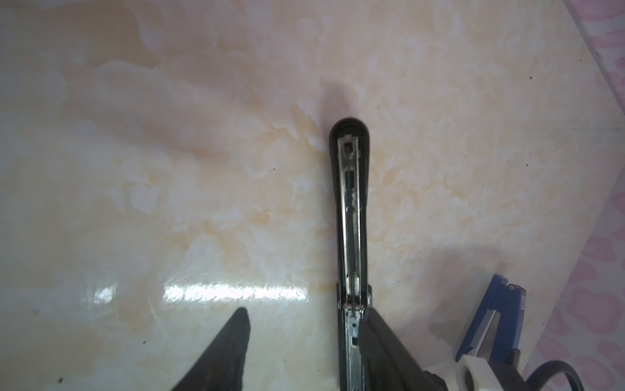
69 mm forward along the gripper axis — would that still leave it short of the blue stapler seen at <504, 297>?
Yes.
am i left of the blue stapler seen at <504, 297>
Yes.
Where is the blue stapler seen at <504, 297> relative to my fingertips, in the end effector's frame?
308 mm right; 192 mm down; 167 mm forward.
